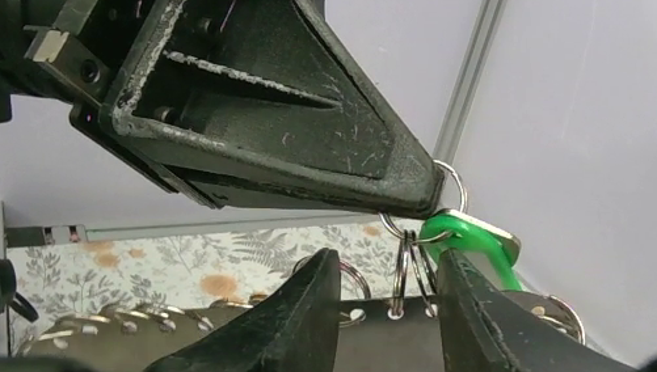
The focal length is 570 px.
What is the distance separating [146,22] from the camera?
0.16m

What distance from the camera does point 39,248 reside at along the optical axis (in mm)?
737

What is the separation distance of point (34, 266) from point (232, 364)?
0.71 metres

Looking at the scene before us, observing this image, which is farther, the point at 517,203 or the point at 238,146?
the point at 517,203

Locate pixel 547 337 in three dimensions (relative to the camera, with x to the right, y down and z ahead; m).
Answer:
(0.034, 0.023, 0.084)

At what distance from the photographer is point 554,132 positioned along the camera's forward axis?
875mm

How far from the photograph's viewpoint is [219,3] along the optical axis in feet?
0.57

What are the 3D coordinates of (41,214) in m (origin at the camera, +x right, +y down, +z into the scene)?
(-0.397, 0.040, 0.834)

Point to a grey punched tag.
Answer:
(407, 328)

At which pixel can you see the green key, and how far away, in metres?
(472, 244), 0.139 metres

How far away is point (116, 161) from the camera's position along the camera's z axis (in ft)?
2.76

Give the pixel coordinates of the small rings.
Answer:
(404, 261)

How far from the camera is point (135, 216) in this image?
0.90m

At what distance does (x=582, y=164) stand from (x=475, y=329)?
0.83 m

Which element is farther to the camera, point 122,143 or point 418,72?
point 418,72

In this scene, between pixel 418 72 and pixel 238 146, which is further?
pixel 418 72

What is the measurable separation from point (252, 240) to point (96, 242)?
205 mm

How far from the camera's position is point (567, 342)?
0.267 ft

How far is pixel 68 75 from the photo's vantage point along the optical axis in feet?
0.48

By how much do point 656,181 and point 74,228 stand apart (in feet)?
2.63
